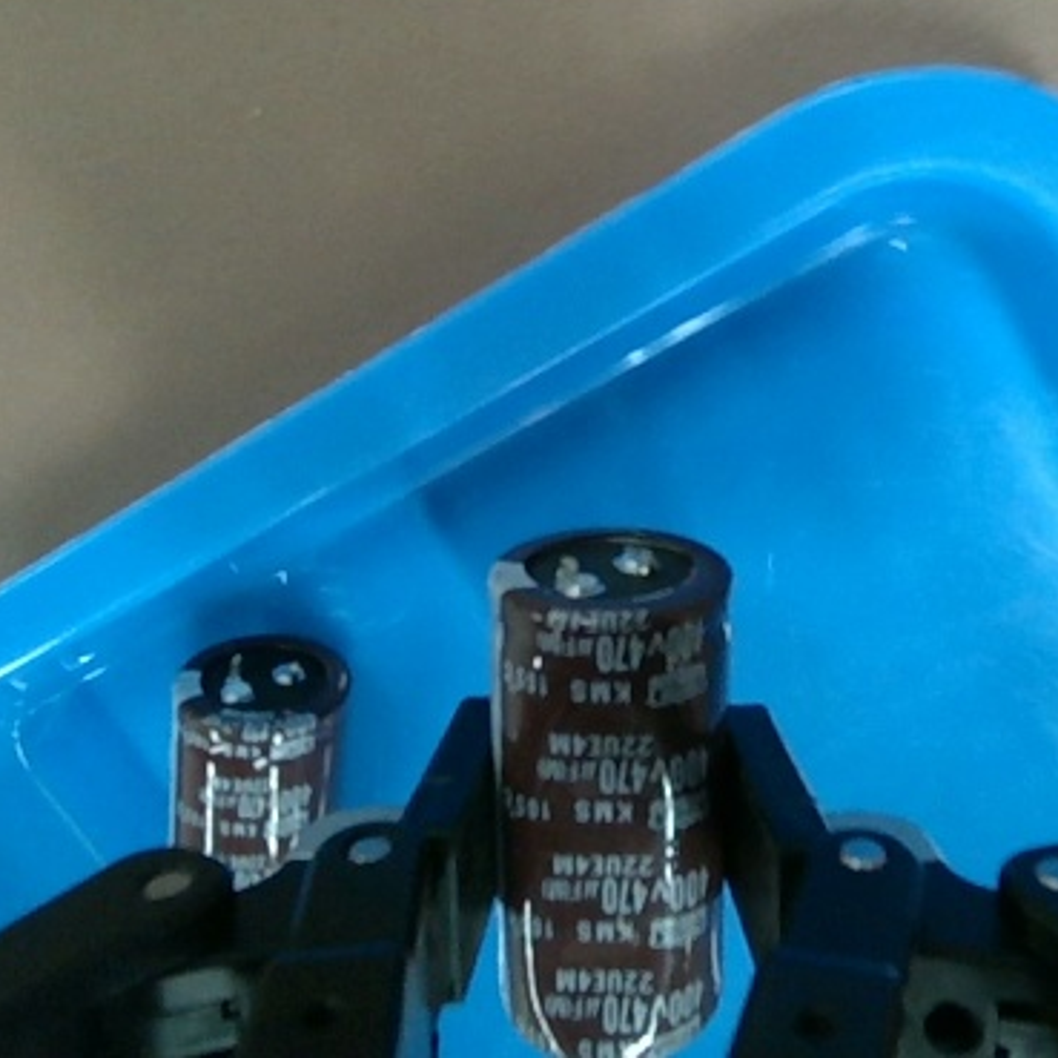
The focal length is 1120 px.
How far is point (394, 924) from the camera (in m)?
0.101
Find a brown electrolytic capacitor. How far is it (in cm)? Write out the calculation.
Position in the image: (609, 672)
Endpoints: (498, 792), (713, 796)
Size in the image = √((713 - 498)² + (796 - 792)²) = 215 px
Physical size ≈ 2.6 cm
Distance = focal length · physical size / size in the image = 1120 · 2.6 / 215 = 13.5 cm
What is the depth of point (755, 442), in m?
0.190
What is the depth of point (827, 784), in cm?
20.8
